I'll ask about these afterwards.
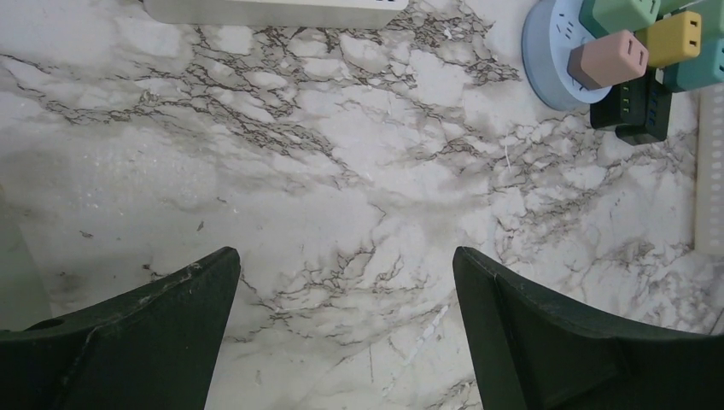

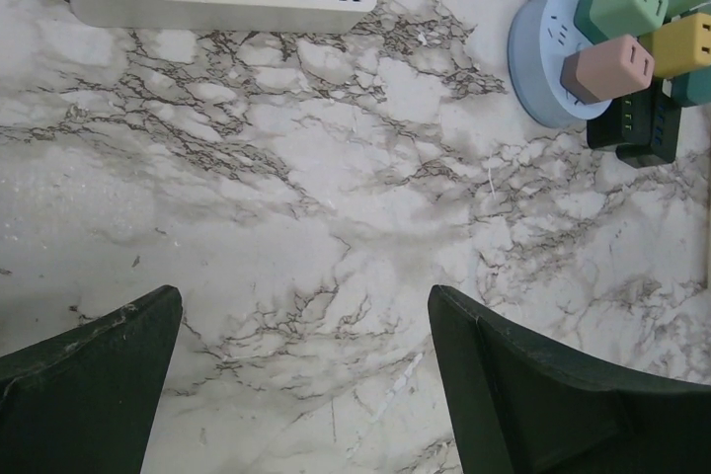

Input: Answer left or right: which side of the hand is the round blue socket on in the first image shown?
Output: right
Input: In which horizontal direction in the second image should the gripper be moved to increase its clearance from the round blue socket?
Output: left
